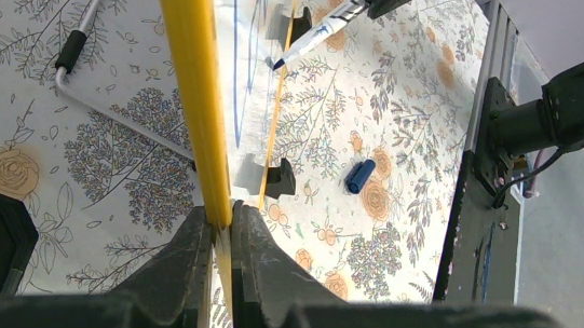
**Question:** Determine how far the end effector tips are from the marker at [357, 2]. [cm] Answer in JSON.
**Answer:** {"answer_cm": 14.7}

